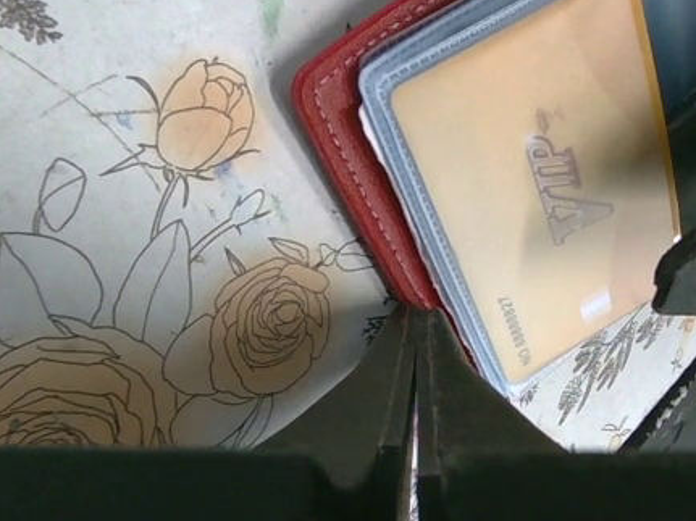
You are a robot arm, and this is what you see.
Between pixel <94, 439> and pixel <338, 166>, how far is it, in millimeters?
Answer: 59 mm
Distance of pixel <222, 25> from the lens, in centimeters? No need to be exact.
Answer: 11 cm
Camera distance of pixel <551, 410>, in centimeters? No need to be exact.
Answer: 20 cm
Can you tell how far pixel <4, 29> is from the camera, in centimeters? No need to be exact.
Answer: 9 cm
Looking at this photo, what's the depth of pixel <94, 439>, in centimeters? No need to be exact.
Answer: 11 cm
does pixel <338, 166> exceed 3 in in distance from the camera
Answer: Yes
